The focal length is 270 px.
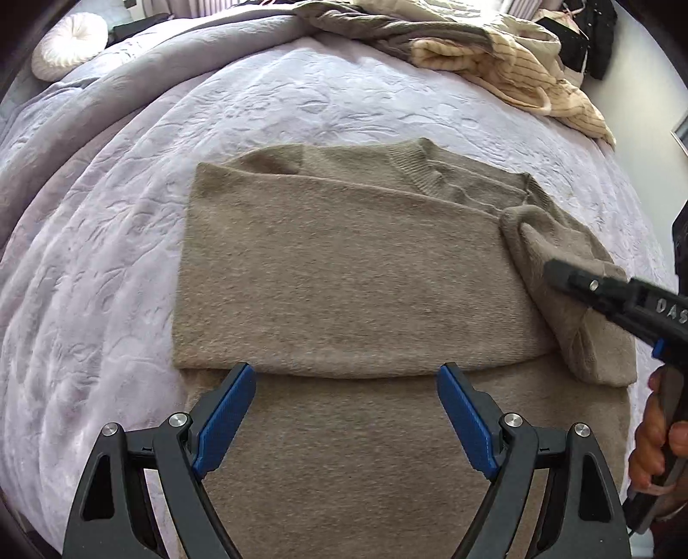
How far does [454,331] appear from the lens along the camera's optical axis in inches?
6.12

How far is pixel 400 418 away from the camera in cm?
13.2

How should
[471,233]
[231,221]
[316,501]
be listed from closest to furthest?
[316,501], [231,221], [471,233]

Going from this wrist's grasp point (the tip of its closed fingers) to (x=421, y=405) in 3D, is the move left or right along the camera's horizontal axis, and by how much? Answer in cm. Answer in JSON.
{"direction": "right", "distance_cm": 4.3}

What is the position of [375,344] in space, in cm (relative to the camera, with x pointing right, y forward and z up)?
(1.7, 14.7, -3.0)

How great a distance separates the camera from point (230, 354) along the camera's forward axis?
0.437 feet

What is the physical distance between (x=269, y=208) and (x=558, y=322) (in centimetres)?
21.8

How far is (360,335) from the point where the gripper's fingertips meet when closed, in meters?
0.022

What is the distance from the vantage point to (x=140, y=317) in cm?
13.9

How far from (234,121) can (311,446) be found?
27.8 centimetres

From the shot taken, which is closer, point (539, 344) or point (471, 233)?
point (539, 344)

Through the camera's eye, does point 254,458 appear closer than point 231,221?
Yes

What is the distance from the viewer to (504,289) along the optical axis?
0.172 m

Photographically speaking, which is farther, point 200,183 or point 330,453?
point 200,183

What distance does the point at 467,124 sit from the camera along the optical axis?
0.779 feet

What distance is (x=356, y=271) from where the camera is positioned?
0.163 m

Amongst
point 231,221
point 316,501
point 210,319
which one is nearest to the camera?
point 316,501

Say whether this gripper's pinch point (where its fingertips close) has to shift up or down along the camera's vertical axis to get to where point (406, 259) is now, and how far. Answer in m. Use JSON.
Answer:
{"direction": "up", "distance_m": 0.056}

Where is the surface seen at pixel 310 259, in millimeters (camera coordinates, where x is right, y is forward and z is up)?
(-22, 163, 20)

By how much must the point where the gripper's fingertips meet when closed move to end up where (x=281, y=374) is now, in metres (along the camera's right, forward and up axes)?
(-0.035, 0.004, -0.010)

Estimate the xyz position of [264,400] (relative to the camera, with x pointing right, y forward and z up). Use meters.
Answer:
(-0.043, 0.129, -0.059)

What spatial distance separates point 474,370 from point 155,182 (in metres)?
0.289

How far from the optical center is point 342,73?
10.36 inches

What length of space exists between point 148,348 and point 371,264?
0.156 meters

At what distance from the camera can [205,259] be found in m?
0.152

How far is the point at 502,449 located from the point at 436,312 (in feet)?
0.349

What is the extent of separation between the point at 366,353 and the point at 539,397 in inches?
5.23
